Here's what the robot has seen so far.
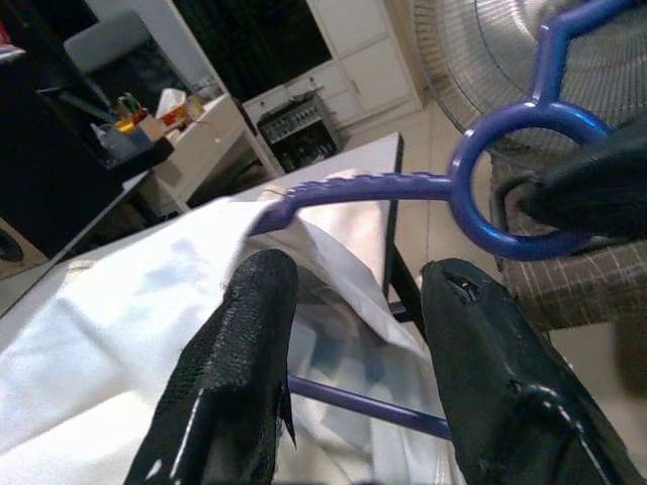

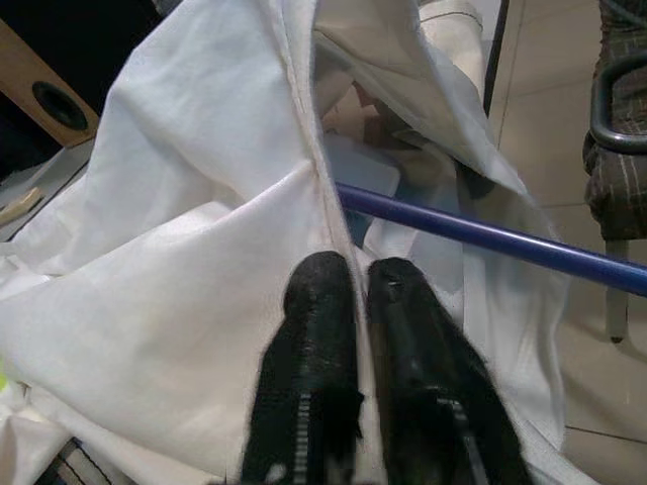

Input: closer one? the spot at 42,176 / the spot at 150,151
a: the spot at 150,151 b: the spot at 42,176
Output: a
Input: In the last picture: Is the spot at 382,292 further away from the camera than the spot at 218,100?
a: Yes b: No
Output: b
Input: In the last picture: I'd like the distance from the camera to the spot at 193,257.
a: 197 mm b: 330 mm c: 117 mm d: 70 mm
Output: c
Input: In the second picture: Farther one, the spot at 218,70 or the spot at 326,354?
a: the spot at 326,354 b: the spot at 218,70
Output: b
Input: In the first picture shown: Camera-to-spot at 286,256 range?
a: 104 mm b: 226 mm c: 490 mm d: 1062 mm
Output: a
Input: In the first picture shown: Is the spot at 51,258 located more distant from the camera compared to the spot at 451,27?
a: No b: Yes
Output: b
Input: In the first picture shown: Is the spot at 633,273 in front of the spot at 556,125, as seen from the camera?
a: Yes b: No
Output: b
